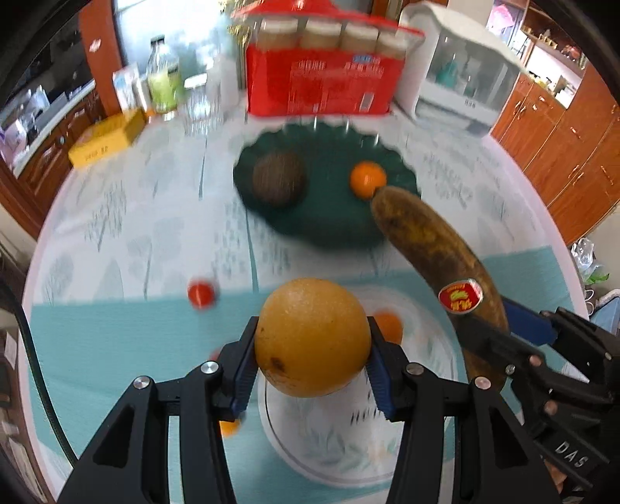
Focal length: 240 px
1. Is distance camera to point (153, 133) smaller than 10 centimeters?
no
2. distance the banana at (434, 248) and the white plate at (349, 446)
The distance separating the banana at (434, 248) and the white plate at (349, 446) is roughly 18.6 centimeters.
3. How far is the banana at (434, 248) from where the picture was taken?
Seen from the camera, the banana at (434, 248) lies at a depth of 10.8 centimeters.
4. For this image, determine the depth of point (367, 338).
Seen from the camera, point (367, 338) lies at a depth of 9.4 centimeters.
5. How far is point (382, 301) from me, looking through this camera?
Measured from the camera, point (382, 301) is 23.6 centimeters away.
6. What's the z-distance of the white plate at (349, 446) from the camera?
The z-distance from the camera to the white plate at (349, 446) is 16.7 centimeters.
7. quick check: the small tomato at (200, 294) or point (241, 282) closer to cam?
Between the small tomato at (200, 294) and point (241, 282), the one that comes first in depth is the small tomato at (200, 294).
